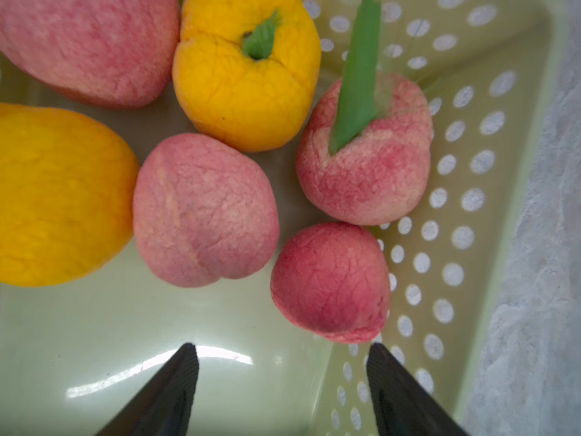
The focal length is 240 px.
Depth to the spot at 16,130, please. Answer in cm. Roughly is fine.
7 cm.

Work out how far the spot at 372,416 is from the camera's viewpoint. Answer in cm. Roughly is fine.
13 cm.

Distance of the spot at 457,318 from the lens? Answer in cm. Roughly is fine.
10 cm.

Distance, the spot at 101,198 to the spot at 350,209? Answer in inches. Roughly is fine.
4 in.

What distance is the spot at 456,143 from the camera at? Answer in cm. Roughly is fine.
11 cm.

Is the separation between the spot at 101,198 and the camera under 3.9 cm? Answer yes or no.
No.

